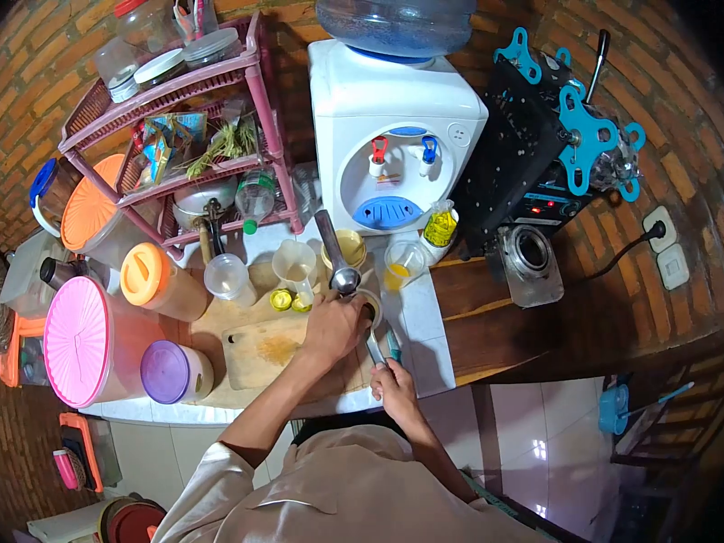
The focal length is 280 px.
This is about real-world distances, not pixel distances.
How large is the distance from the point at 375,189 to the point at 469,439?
4.535 ft

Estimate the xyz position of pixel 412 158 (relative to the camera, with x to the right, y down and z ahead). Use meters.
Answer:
(0.110, -0.237, 0.545)

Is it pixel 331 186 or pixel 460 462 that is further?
pixel 460 462

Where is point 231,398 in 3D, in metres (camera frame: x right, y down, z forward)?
(-0.306, 0.302, 0.557)

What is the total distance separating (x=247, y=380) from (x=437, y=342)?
1.507 feet

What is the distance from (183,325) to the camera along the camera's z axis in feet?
2.001

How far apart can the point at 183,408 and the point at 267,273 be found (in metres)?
0.427

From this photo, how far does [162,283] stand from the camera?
0.433 m

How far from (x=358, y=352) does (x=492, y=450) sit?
1228 millimetres

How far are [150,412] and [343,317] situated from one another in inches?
24.50

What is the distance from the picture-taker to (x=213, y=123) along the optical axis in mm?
508

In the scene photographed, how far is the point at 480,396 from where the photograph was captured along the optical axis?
1.337 m

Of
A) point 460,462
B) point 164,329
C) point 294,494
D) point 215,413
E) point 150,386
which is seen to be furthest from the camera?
point 460,462

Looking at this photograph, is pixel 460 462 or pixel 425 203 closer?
pixel 425 203

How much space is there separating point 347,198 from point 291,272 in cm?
25.1

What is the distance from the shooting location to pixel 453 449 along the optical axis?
4.053 ft

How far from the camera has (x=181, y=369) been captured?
0.446 metres

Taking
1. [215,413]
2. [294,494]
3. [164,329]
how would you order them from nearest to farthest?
[294,494] < [215,413] < [164,329]

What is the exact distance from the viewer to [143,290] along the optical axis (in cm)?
40.7

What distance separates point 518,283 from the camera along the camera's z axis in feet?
1.794

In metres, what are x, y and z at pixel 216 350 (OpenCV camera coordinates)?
(-0.349, 0.190, 0.586)

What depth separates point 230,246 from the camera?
2.326ft
